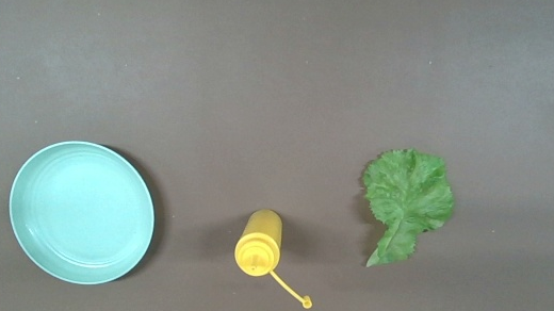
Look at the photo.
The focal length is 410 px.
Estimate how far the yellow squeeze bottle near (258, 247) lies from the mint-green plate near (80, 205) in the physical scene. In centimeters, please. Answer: Around 29.6 centimeters.
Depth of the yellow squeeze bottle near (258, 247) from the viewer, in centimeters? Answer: Around 42.5 centimeters.
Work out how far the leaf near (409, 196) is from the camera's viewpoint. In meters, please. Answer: Around 0.549 meters.
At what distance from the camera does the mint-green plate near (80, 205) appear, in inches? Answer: Around 22.5 inches.
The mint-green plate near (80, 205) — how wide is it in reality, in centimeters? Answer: Around 19.6 centimeters.
